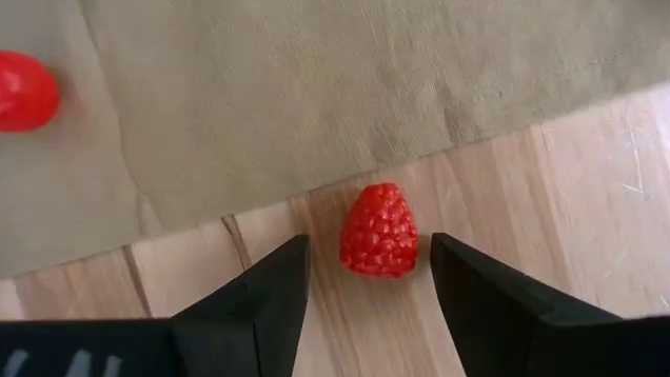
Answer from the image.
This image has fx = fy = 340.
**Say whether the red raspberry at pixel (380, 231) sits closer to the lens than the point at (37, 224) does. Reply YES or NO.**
YES

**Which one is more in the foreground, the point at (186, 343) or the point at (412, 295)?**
The point at (186, 343)

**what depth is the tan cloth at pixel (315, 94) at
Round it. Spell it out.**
Eleven centimetres

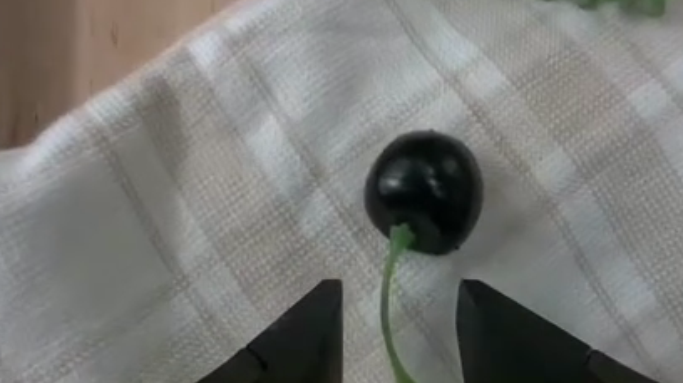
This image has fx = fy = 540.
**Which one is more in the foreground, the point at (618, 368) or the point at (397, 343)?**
The point at (618, 368)

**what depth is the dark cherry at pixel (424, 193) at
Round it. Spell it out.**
Eleven centimetres

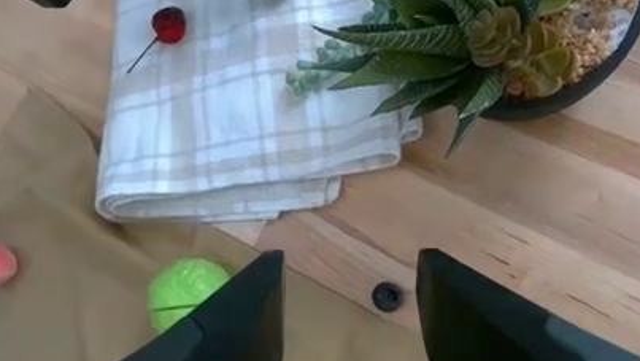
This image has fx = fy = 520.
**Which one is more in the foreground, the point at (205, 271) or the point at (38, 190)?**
The point at (205, 271)

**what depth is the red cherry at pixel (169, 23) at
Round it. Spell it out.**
Thirty-three centimetres

